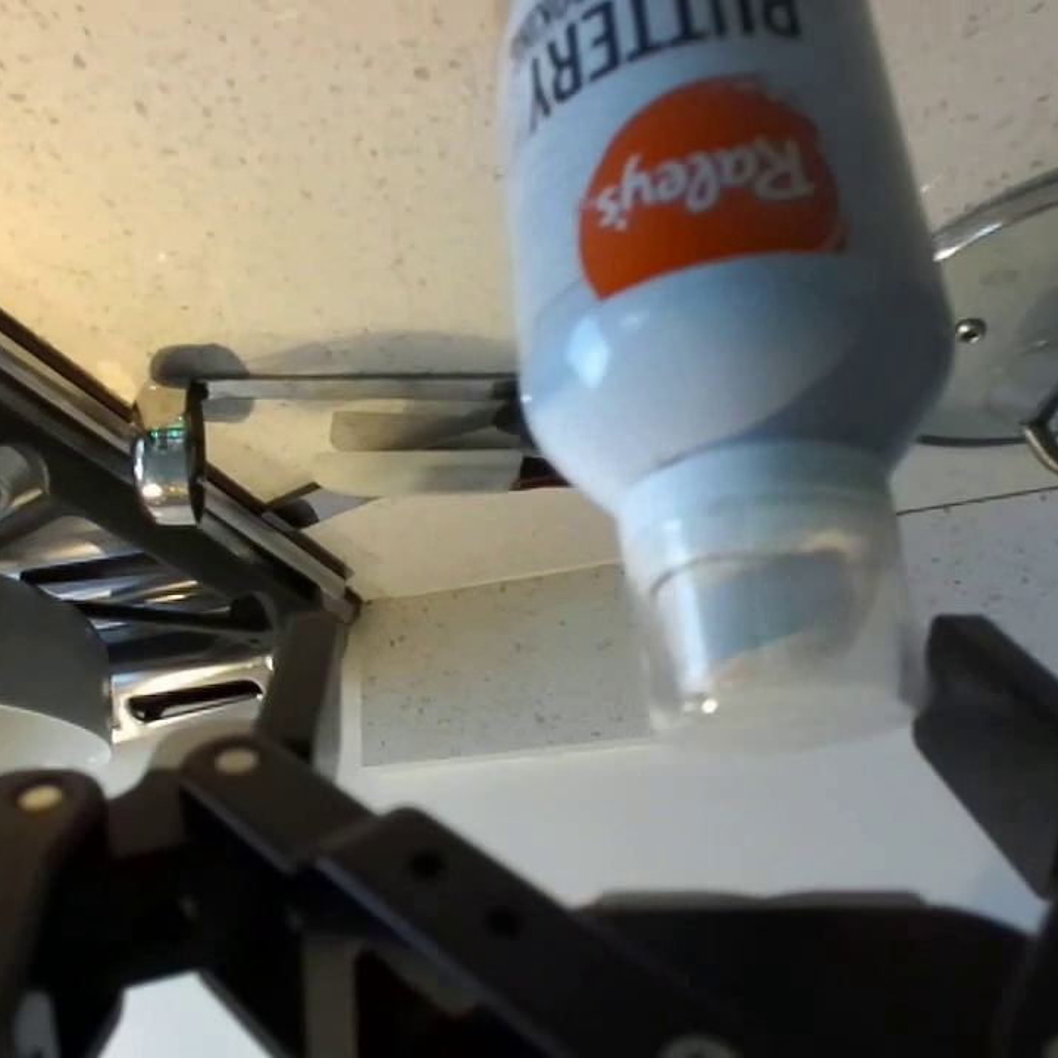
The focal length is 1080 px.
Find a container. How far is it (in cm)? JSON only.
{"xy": [725, 274], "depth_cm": 12.1}
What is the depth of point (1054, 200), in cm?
32.0
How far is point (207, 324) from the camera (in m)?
0.384
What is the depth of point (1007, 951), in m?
0.087
